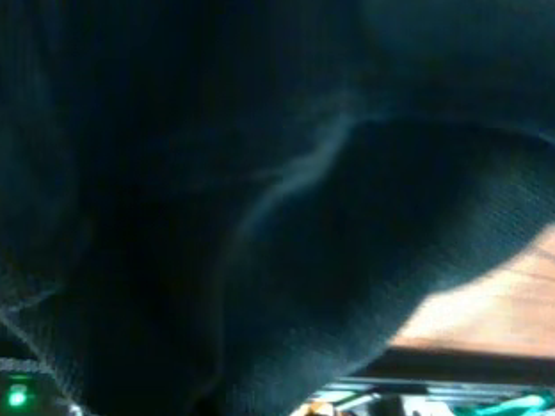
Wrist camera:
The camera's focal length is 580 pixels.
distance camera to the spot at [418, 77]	14.9 cm
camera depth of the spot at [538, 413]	49.3 cm
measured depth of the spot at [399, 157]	16.5 cm
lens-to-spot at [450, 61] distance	14.7 cm
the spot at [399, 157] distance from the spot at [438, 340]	24.9 cm
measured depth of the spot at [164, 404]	9.6 cm
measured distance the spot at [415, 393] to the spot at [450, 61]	32.4 cm
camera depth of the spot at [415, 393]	42.1 cm
